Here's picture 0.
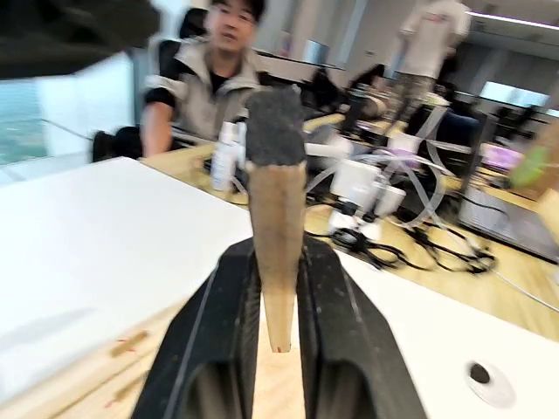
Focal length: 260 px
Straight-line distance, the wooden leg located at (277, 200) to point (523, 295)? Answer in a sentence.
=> Going straight from the wooden leg located at (277, 200) to point (523, 295) covers 0.593 m.
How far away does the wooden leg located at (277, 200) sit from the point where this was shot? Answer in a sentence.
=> The image puts the wooden leg located at (277, 200) at a depth of 0.062 m.
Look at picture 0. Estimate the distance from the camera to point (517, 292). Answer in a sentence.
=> Relative to the camera, point (517, 292) sits at a depth of 0.461 m.
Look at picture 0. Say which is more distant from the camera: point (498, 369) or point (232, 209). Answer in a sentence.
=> Seen from the camera, of point (498, 369) and point (232, 209) the further one is point (232, 209).
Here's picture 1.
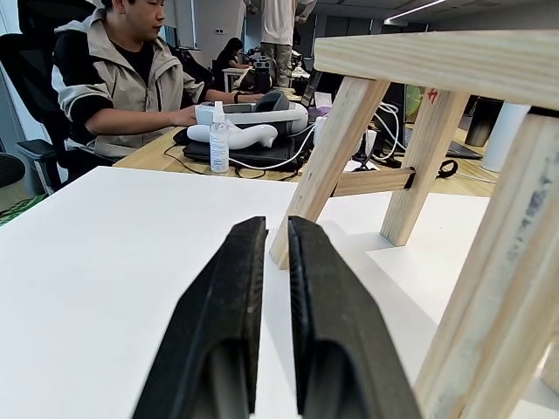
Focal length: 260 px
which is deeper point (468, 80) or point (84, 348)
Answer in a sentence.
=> Between point (468, 80) and point (84, 348), the more distant from the lens is point (84, 348).
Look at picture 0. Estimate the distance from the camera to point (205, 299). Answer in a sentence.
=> The range from the camera to point (205, 299) is 0.065 m.
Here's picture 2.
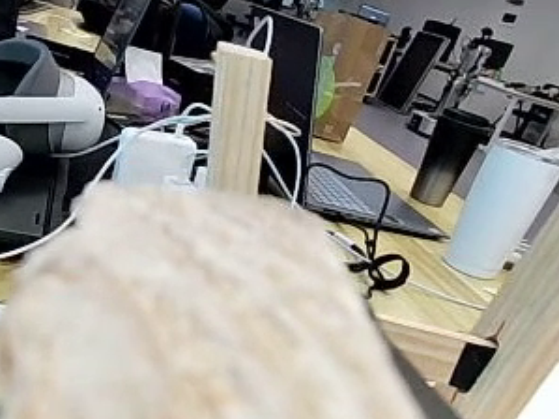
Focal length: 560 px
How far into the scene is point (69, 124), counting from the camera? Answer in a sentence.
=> The camera is separated from point (69, 124) by 0.585 m.
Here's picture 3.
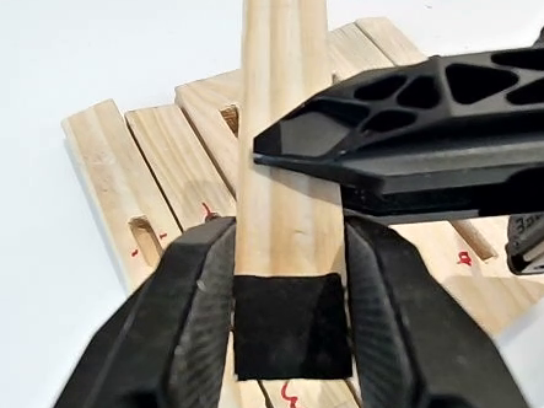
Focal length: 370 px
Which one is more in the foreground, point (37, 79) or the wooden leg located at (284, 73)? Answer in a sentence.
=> Measured from the camera, the closer of point (37, 79) and the wooden leg located at (284, 73) is the wooden leg located at (284, 73).
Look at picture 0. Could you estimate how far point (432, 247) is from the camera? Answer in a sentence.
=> The estimated depth of point (432, 247) from the camera is 0.529 m.
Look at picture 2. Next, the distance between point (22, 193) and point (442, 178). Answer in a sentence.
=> A straight line from point (22, 193) to point (442, 178) would be 0.766 m long.
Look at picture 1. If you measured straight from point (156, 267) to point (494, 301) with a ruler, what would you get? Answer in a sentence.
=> A string stretched from point (156, 267) to point (494, 301) would measure 0.290 m.
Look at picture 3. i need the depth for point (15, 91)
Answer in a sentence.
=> In camera coordinates, point (15, 91) has a depth of 0.280 m.
